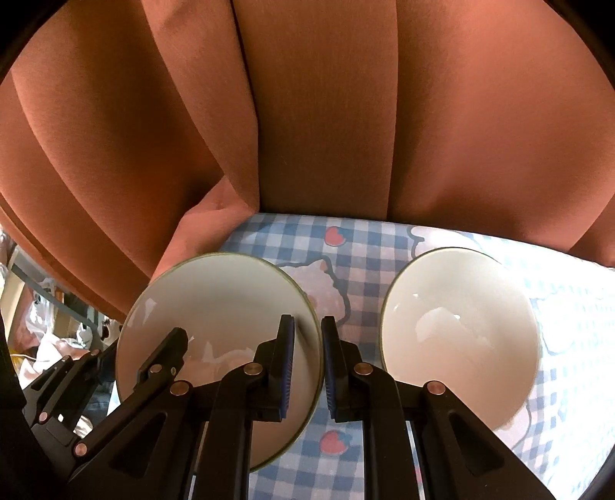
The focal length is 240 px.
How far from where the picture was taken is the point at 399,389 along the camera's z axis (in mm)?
70

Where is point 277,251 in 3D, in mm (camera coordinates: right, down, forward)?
(-29, -12, 236)

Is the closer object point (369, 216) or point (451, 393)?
point (451, 393)

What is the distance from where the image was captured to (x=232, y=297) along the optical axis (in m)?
0.137

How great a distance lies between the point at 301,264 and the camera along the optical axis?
22.6cm

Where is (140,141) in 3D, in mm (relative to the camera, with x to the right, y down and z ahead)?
(-192, -142, 198)

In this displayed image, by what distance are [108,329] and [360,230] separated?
1301mm

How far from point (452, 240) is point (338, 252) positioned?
130mm

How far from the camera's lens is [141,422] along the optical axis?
4.7 centimetres

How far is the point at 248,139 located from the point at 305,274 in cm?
12.8

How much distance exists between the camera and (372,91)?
0.381 ft

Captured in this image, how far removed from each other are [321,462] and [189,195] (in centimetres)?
35.2

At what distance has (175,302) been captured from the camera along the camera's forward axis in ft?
0.431

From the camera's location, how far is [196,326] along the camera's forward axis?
14.0 centimetres

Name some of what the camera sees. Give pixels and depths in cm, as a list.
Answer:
- blue checked tablecloth (358,246): 23.0 cm

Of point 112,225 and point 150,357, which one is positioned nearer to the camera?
point 150,357

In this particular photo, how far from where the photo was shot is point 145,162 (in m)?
0.218

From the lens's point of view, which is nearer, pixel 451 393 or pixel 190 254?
pixel 451 393
